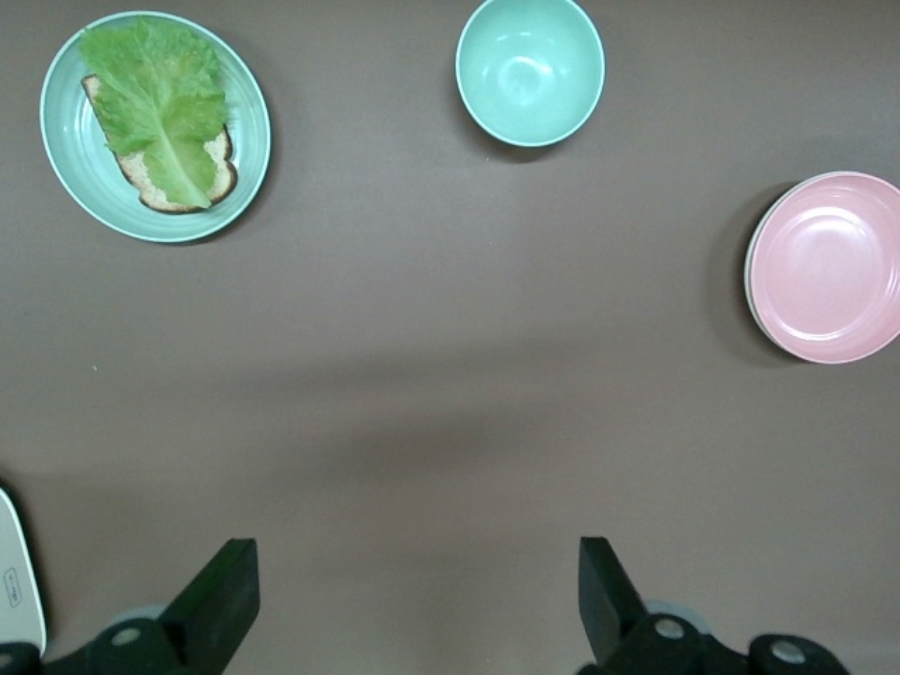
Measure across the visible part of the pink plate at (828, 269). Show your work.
True size ≈ 19.7 cm
Opposite edges: (821, 175), (821, 363)
Size in the image = 363 - 175 = 188 px
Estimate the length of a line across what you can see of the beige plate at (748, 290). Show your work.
True size ≈ 19.7 cm
Opposite edges: (821, 175), (821, 363)
Size in the image = 363 - 175 = 188 px
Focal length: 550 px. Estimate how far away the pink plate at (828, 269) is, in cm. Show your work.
Distance from the camera = focal length * true size / size in the image = 550 * 19.7 / 188 = 57.6 cm
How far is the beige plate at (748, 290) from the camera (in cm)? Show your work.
Distance from the camera = focal length * true size / size in the image = 550 * 19.7 / 188 = 57.6 cm
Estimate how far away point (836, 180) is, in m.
0.552
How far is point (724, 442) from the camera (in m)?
0.614
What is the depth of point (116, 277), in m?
0.534
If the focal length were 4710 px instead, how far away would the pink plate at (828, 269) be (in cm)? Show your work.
Distance from the camera = focal length * true size / size in the image = 4710 * 19.7 / 188 = 493.5 cm
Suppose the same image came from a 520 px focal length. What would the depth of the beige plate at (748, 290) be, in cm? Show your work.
Distance from the camera = focal length * true size / size in the image = 520 * 19.7 / 188 = 54.5 cm
